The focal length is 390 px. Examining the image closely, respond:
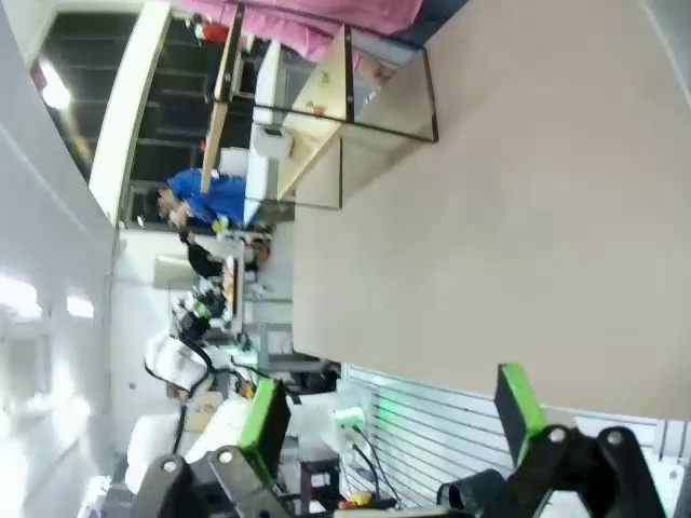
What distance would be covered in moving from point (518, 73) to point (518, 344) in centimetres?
33.2

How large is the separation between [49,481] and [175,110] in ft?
11.29

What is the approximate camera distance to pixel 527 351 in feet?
1.31

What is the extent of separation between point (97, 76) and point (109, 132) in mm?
901

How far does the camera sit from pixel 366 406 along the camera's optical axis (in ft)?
3.30

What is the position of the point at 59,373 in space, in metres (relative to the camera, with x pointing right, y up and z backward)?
(-2.657, -1.010, -3.021)

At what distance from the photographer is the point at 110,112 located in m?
4.51

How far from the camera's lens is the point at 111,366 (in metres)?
4.55

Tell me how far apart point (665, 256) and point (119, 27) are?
6.47 m

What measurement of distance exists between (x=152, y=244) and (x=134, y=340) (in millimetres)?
1326

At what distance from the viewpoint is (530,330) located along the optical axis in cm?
39.7

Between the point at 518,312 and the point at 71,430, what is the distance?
4.21m

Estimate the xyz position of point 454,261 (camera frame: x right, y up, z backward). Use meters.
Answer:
(0.166, 0.010, -0.539)

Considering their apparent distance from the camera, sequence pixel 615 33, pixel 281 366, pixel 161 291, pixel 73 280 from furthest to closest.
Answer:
pixel 161 291
pixel 73 280
pixel 281 366
pixel 615 33

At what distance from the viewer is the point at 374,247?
30.91 inches

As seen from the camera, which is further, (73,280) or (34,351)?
(73,280)

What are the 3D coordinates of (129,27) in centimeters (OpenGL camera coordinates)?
(-306.5, 355.8, -444.2)

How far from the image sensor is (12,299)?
225.0 cm

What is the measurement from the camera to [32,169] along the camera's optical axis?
8.371ft

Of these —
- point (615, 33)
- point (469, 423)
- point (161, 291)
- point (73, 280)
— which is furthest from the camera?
point (161, 291)

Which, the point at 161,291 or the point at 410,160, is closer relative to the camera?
the point at 410,160

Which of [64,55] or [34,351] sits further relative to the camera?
[64,55]

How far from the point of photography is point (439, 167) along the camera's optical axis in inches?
22.90
